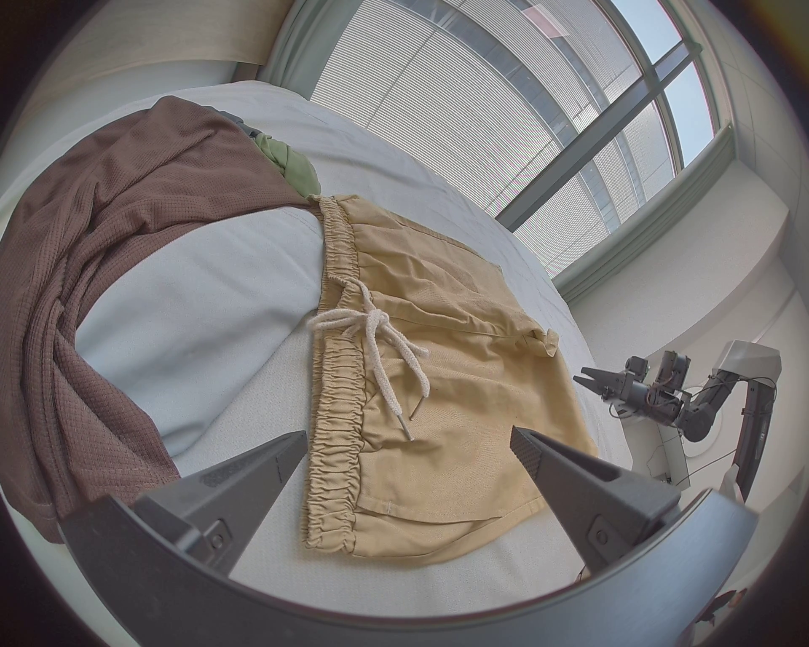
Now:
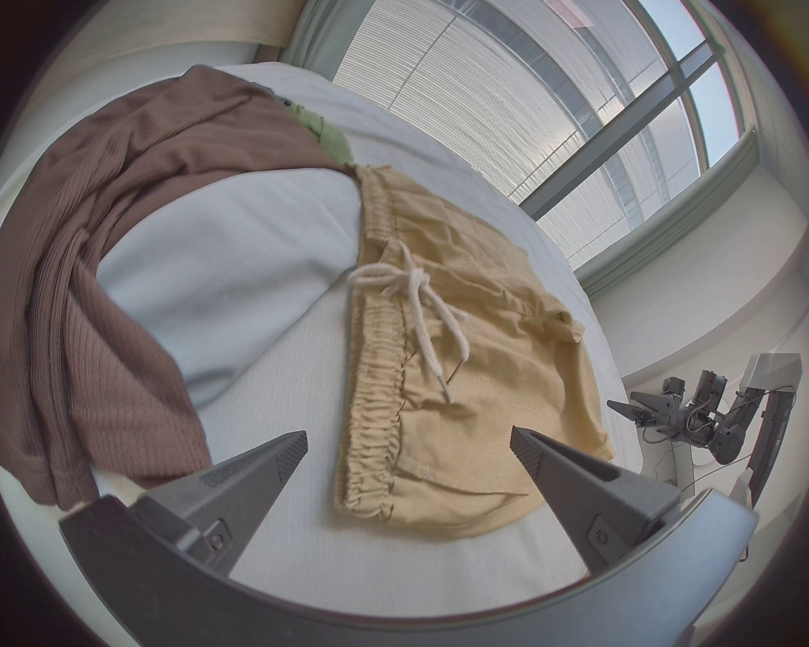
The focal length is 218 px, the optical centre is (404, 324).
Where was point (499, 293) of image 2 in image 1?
[466, 320]
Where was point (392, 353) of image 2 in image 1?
[351, 397]
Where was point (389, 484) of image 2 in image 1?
[351, 522]
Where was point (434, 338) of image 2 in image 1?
[394, 377]
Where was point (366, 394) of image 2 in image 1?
[325, 440]
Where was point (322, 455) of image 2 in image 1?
[289, 496]
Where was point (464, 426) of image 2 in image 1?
[428, 459]
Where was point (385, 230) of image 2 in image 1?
[347, 268]
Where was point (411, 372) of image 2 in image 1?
[370, 414]
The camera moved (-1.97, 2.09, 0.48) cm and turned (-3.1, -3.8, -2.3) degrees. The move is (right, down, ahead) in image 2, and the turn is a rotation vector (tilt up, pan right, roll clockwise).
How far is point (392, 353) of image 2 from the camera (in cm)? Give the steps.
In image 1: (351, 397)
Lens distortion: small
Without the rotation = (351, 397) rotated by (3.1, 3.8, 2.3) degrees = (364, 381)
Parallax in x = 364 − 392 = -28 px
Pixels from centre = 364 − 404 = -40 px
Depth = (focal length × move right − pixels from centre × move ahead) ÷ parallax = (218 × (-1.97) − (-40) × 0.48) ÷ (-28) = (-429.46 − (-19.2)) ÷ (-28) = -410.26 ÷ (-28) = 14.7 cm
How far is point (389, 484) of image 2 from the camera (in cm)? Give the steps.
In image 1: (351, 522)
Lens distortion: too large to triangulate
Depth ≈ 9.5 cm
